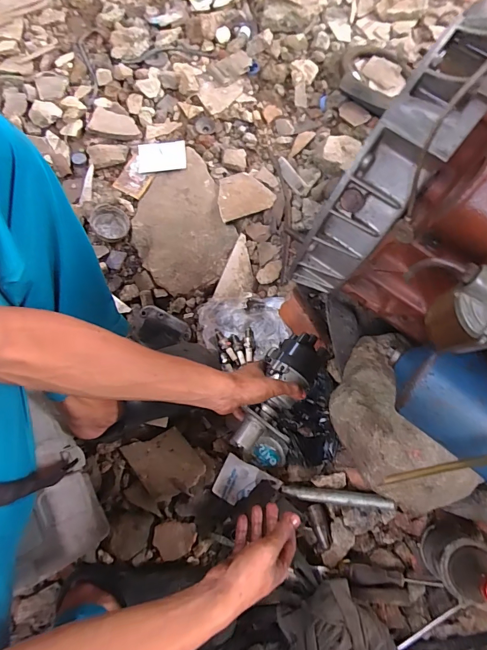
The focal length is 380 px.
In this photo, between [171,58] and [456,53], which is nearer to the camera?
[456,53]

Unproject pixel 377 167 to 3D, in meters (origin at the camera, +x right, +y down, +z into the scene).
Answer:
(0.135, -0.159, 0.379)

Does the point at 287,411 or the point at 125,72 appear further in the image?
the point at 125,72

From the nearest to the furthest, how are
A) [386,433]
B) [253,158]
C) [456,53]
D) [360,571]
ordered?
[456,53], [386,433], [360,571], [253,158]

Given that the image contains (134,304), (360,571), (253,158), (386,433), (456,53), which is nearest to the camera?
(456,53)

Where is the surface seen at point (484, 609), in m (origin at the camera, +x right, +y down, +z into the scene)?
(0.375, 0.443, 0.585)

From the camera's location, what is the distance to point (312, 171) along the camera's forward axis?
2.659 feet

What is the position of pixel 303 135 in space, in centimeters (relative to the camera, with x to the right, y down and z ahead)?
(13.4, -42.5, 84.5)

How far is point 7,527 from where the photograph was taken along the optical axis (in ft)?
1.42

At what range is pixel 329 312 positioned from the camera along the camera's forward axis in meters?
0.66

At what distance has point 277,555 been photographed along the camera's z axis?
1.417 feet

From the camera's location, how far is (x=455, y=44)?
363mm

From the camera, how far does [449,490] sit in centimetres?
49.3

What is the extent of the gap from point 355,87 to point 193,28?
1.422 ft

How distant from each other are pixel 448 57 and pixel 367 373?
373mm

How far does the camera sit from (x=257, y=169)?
0.83 metres

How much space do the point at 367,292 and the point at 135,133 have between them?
0.66 meters

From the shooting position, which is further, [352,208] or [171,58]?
[171,58]

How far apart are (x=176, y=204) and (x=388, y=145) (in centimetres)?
50.6

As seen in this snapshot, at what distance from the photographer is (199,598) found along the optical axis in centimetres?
39.0

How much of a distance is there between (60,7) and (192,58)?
1.273 ft

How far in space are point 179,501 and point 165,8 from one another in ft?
3.80

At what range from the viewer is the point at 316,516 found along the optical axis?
60.9 cm
